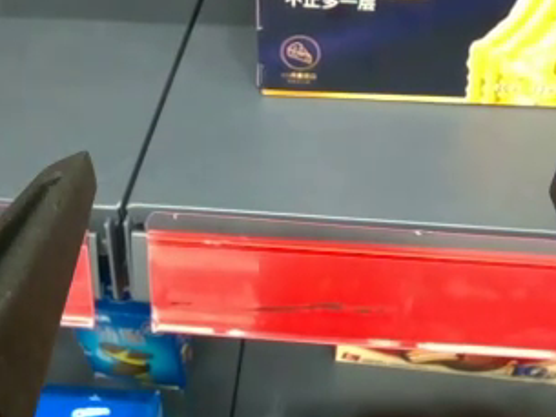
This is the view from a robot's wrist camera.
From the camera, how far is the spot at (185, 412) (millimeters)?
604 millimetres
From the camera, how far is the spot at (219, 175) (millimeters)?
237 millimetres
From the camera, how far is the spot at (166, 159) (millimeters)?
245 millimetres
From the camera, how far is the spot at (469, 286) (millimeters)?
217 millimetres
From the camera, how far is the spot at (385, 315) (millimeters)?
225 millimetres
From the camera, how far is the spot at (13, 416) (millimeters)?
84 millimetres
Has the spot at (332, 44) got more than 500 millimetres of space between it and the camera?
No
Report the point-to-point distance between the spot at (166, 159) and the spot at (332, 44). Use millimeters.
85 millimetres
